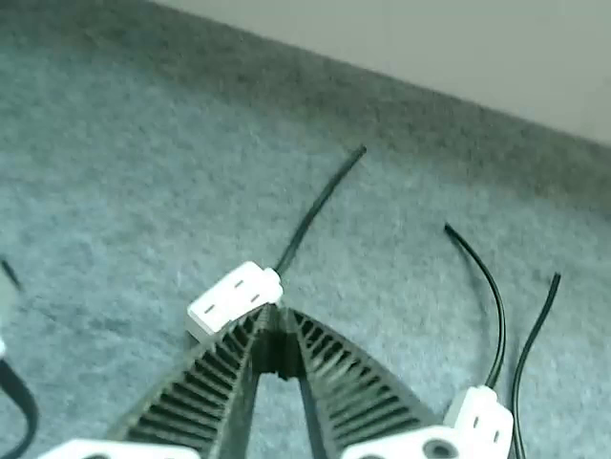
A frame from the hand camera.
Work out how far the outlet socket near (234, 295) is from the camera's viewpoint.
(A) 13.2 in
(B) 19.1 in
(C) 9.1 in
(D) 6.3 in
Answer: C
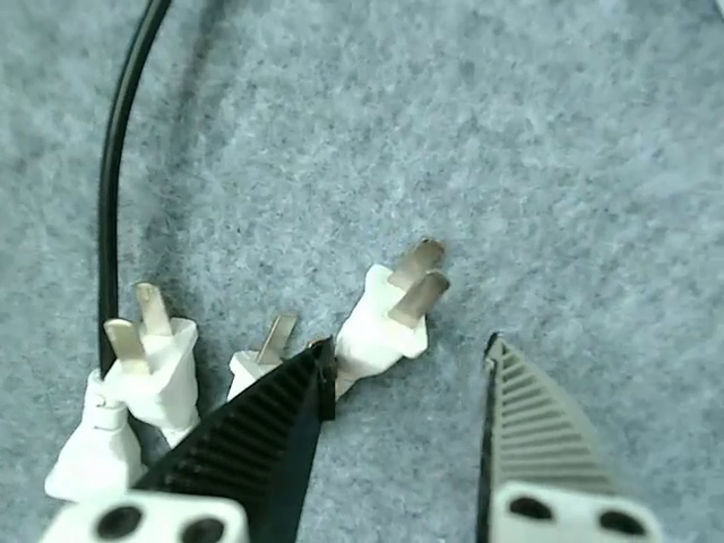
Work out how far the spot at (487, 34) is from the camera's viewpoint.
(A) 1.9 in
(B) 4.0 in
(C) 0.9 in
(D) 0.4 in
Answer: B
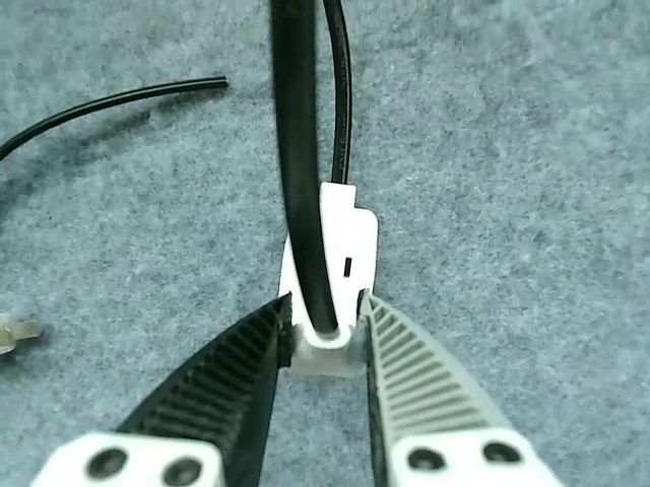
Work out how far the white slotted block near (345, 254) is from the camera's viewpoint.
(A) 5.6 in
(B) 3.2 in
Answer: A
